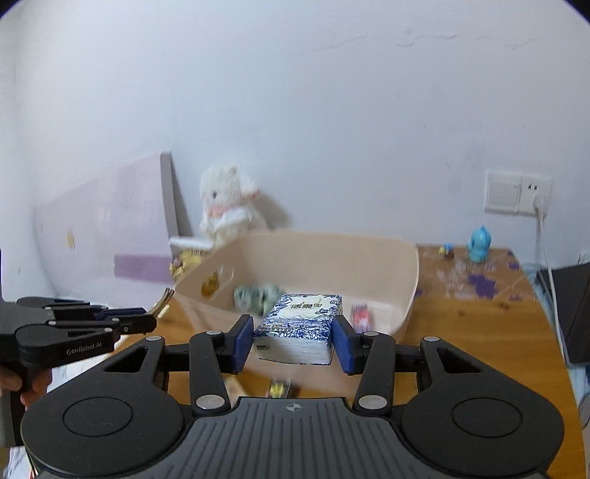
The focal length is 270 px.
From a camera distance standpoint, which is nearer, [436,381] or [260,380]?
[436,381]

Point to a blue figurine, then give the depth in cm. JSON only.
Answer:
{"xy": [479, 249], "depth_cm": 46.8}

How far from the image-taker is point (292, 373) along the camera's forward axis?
0.962ft

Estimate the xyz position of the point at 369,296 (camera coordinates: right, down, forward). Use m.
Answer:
(0.120, 0.059, 0.428)

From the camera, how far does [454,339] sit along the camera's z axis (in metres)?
0.332

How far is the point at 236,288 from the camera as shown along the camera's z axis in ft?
1.516

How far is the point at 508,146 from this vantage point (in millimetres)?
404

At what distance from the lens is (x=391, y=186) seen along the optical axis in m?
0.548

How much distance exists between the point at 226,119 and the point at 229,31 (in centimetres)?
23.3

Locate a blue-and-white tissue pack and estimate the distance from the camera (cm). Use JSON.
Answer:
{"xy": [301, 324], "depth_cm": 13.3}

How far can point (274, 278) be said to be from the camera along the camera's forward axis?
1.626ft

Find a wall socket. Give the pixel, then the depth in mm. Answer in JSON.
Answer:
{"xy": [516, 192], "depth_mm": 437}

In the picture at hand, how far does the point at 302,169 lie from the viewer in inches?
23.56

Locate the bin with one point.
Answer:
(406,295)

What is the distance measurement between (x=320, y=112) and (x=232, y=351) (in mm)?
551

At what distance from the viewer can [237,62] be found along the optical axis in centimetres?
50.8

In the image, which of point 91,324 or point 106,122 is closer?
point 91,324

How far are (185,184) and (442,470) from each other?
2.666 ft

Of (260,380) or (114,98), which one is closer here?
(260,380)

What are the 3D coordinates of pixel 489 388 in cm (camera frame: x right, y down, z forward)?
(5.1, 3.4, 5.3)

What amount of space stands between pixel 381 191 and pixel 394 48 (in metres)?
0.315
